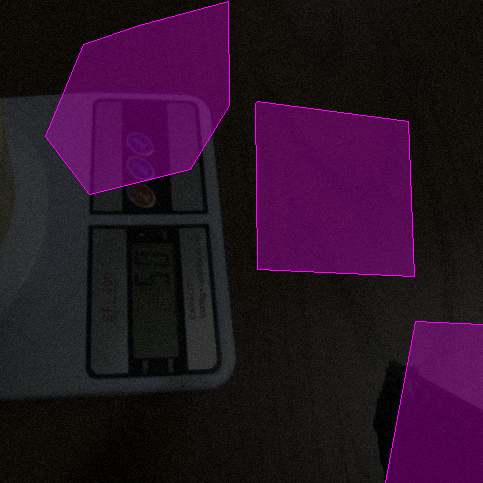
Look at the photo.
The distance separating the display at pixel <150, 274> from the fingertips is 0.103m.
